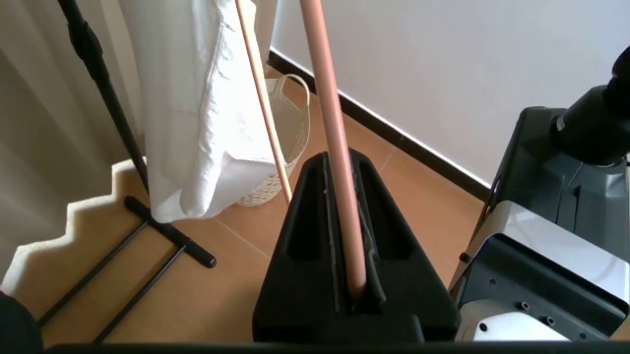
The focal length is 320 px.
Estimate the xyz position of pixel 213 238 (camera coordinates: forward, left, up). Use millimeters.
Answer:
(1205, 376, -232)

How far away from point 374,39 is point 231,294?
3.686 ft

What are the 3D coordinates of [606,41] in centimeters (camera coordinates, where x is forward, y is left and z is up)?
(96.5, -88.1, 40.6)

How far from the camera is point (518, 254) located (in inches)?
13.09

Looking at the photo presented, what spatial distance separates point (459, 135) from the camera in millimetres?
1432

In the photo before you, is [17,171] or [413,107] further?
[413,107]

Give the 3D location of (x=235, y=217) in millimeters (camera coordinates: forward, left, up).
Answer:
(1270, 306, -162)

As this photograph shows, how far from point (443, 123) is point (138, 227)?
1309 millimetres

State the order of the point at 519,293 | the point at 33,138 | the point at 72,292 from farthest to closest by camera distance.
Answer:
the point at 72,292
the point at 33,138
the point at 519,293

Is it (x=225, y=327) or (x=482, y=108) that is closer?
(x=225, y=327)

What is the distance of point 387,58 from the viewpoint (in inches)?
52.89

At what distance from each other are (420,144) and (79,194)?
4.654 feet

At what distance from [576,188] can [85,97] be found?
1.122m

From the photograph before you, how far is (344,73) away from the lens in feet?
4.939

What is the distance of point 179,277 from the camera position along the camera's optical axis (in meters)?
1.109

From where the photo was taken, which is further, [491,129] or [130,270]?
[491,129]

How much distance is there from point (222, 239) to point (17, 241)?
0.616 metres

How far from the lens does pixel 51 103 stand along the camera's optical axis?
2.565ft

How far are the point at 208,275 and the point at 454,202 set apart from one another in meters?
1.132

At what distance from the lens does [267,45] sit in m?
1.558

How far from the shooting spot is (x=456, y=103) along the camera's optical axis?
4.364 ft

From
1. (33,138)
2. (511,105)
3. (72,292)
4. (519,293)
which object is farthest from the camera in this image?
(511,105)

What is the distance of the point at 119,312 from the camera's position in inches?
39.86
